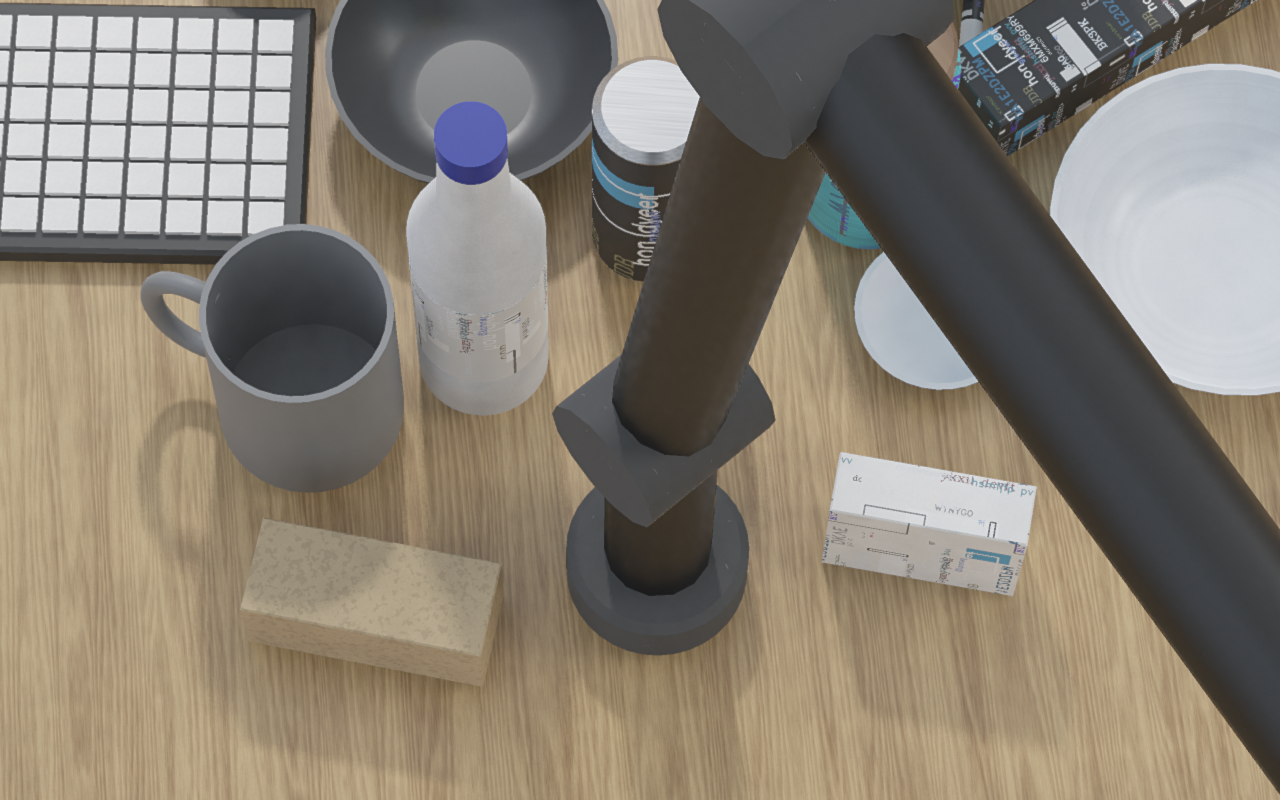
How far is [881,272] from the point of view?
1.882 metres

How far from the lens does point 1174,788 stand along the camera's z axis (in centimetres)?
180.6

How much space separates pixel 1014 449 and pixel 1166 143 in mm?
167

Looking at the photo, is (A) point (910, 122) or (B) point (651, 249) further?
(B) point (651, 249)

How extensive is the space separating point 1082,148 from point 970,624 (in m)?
0.228

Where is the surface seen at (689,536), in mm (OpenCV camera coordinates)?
(21, 58, 1741)

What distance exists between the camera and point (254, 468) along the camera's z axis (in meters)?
1.847

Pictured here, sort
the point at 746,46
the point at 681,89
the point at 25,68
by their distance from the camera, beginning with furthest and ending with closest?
the point at 25,68 > the point at 681,89 > the point at 746,46

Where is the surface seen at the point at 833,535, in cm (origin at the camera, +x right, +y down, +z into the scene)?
(8.6, 6.0, 181.0)

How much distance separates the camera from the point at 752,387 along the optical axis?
64.95 inches

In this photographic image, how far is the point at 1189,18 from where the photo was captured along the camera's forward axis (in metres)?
1.918

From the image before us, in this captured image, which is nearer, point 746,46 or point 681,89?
point 746,46

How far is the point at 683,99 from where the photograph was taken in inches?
70.20

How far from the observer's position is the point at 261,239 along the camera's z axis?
178.6cm

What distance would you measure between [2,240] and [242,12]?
0.160 m

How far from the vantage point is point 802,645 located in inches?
72.01

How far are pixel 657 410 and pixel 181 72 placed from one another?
0.427 m
